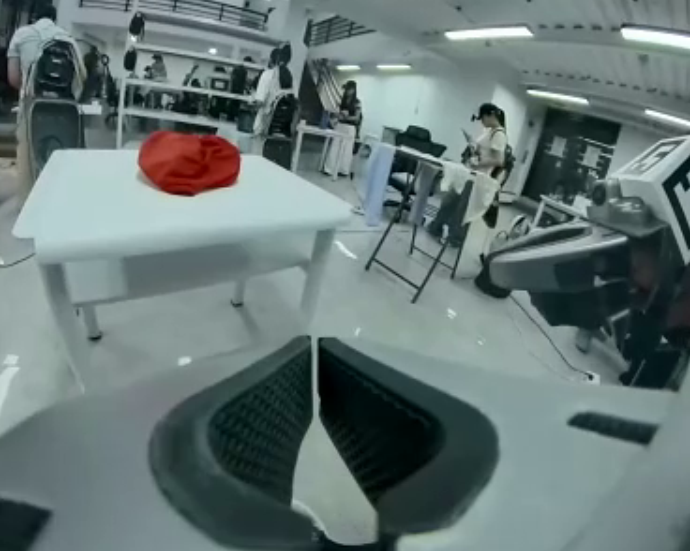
Input: How far off is pixel <499, 158> from whoever took this picture?
A. 5.03 meters B. 2.38 meters C. 3.46 meters D. 7.31 meters
Output: B
Input: between pixel <105, 132> and pixel <531, 319> which is further from camera
A. pixel <105, 132> B. pixel <531, 319>
Output: A
Input: Which is farther from the spot the photo was taken from, pixel <224, 265> or pixel <233, 315>?
A. pixel <233, 315> B. pixel <224, 265>
Output: A
